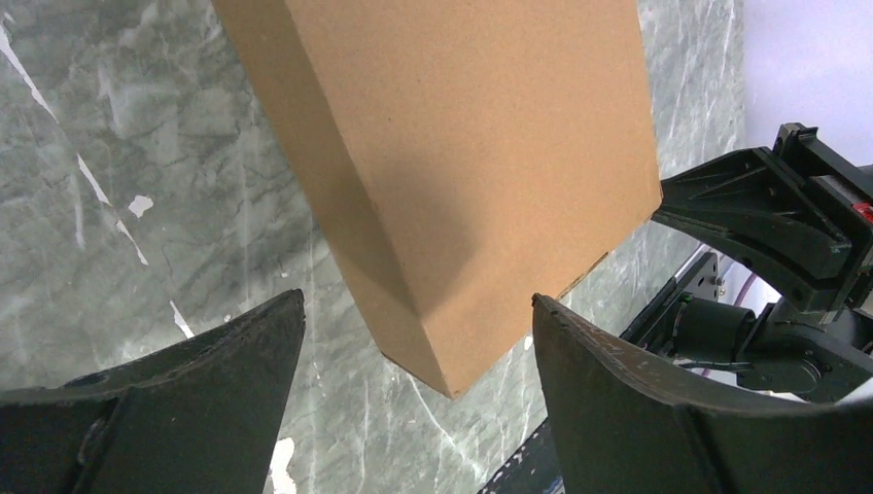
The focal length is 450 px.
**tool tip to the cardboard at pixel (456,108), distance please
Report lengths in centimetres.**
7 cm.

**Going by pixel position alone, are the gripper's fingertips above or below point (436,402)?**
Above.

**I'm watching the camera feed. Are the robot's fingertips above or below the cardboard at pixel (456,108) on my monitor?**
Below.

